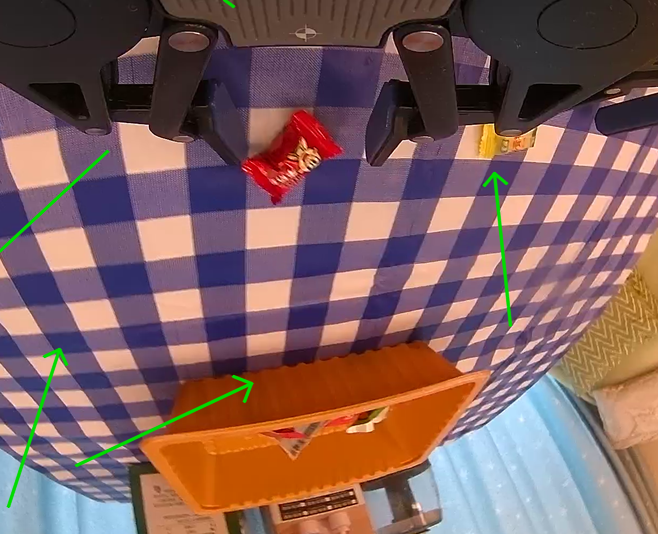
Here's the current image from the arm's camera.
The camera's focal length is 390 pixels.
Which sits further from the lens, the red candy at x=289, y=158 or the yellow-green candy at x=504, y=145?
The yellow-green candy is the more distant one.

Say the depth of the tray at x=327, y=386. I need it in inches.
It's about 11.7 inches away.

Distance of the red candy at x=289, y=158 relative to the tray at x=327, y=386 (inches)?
Roughly 7.6 inches in a straight line.

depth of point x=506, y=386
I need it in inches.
Maybe 22.6 inches.

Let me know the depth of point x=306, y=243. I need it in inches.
It's about 8.8 inches away.

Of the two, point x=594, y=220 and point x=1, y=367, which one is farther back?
Point x=594, y=220.

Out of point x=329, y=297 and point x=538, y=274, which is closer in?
Point x=329, y=297, I think.

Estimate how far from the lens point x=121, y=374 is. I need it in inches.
Estimated at 10.4 inches.

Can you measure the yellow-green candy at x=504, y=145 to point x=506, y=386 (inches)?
Roughly 19.3 inches.

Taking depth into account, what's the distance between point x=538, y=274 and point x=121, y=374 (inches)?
Somewhere around 14.5 inches.

